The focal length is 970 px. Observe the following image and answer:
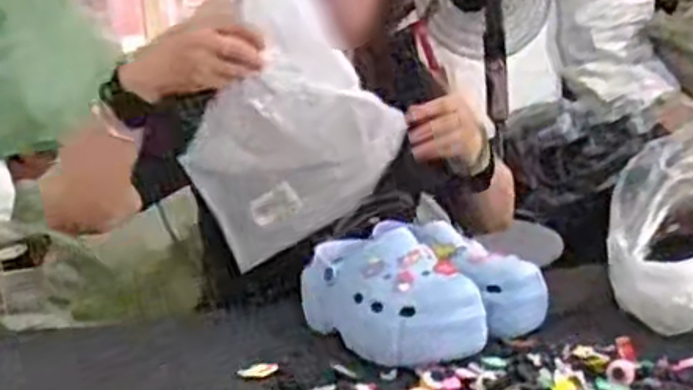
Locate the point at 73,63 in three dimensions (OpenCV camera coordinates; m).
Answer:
(-0.800, -0.384, 2.845)

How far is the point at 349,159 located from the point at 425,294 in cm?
20.2

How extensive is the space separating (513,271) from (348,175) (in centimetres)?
21.0

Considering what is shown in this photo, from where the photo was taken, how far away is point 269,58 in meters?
1.039

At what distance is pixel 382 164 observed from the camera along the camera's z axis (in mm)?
1047

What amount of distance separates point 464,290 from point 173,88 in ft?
1.219

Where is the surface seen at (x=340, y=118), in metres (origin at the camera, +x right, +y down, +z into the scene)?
(-0.007, -0.083, 1.051)

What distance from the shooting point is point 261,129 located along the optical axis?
1.068 m

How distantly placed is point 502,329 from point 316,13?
39.2 centimetres

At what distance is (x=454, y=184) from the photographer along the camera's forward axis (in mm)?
1286

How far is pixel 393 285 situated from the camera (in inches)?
37.45

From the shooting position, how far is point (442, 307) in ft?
3.056

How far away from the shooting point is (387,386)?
2.966 feet

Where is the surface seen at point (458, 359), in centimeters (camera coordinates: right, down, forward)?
(10.9, 16.0, 93.9)

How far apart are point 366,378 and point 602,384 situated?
0.216m

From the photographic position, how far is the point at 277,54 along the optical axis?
1.039 meters

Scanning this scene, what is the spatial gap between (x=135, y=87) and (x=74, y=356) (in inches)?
11.25

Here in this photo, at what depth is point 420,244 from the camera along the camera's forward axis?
1004 mm
